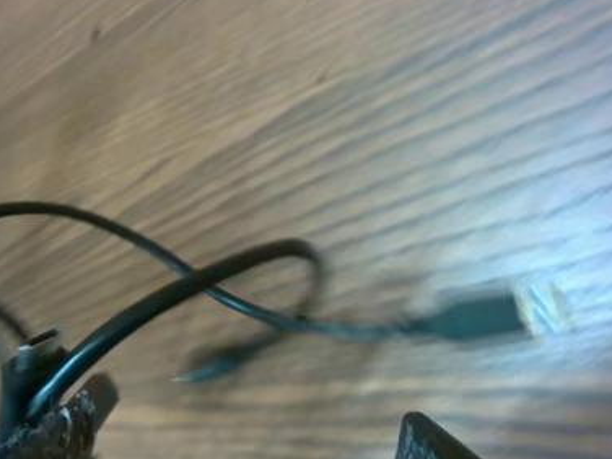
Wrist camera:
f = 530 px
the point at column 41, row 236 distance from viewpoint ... 31.2 centimeters
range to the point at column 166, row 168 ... 26.7 centimeters
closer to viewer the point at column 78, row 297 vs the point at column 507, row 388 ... the point at column 507, row 388
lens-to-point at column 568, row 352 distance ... 17.1 centimeters
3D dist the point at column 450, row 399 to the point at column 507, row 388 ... 1.9 centimeters
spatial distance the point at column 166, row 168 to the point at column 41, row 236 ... 10.9 centimeters
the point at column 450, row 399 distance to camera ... 18.6 centimeters
